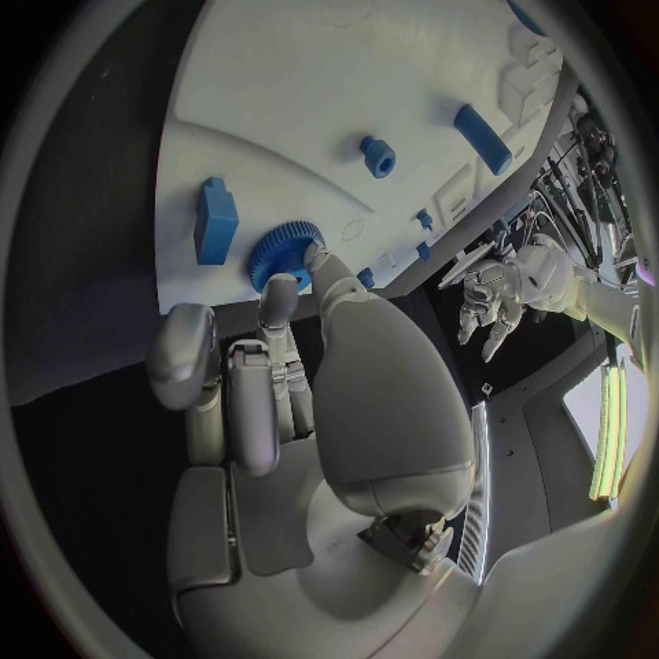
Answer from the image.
camera depth of pixel (422, 146) (millimeters): 82
camera range to the blue block at (213, 221) (millimeters): 54
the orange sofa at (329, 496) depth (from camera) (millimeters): Not found.
more distant of pixel (448, 224) / the gear at (280, 256): pixel (448, 224)
